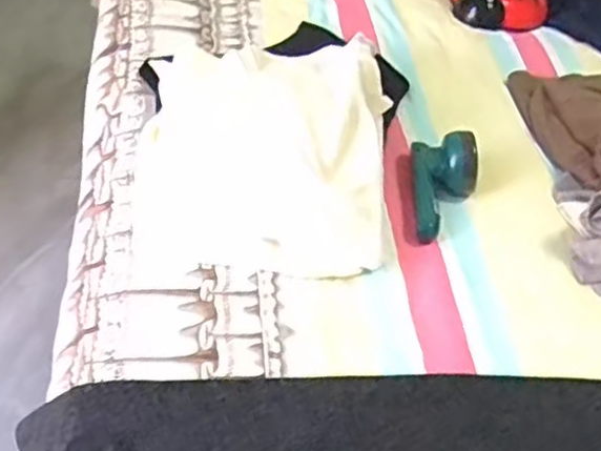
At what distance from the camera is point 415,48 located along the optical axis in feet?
3.332

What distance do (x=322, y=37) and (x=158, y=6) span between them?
235 mm

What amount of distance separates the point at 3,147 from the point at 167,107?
0.837m

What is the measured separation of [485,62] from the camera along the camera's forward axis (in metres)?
1.029

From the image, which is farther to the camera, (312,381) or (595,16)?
(595,16)

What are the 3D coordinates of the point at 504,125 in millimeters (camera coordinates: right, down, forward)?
(269, -132, 926)

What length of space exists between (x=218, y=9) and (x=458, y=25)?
0.371 m

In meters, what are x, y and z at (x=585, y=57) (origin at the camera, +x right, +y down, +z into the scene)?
(0.439, -0.259, 1.092)

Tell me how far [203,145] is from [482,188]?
336 millimetres

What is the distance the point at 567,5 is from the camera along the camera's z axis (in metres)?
1.226

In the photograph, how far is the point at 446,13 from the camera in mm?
1099

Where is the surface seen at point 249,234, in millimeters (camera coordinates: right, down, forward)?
(-52, 10, 703)

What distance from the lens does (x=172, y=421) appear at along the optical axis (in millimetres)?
578

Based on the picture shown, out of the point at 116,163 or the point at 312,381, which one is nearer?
the point at 312,381

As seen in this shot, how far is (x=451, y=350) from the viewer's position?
67.6 cm

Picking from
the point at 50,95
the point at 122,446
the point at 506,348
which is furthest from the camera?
the point at 50,95

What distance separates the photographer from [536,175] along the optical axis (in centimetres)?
87.6

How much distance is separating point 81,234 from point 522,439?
1.598ft

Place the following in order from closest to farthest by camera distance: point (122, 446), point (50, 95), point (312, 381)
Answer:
point (122, 446) < point (312, 381) < point (50, 95)

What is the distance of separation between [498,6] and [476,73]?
0.537 ft

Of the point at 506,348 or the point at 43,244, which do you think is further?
the point at 43,244

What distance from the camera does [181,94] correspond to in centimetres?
78.4

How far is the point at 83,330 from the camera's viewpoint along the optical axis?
634mm
